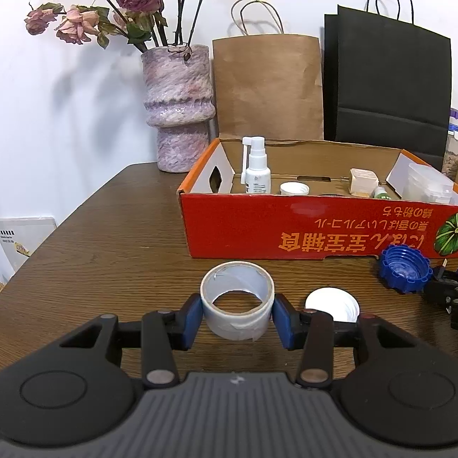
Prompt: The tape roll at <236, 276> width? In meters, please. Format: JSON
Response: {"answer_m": 0.04}

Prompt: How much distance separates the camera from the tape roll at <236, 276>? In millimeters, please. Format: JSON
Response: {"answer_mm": 167}

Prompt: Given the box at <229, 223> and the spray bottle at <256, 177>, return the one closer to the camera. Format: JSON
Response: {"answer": "box"}

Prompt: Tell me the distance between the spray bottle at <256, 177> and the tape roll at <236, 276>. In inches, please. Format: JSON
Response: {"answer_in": 6}

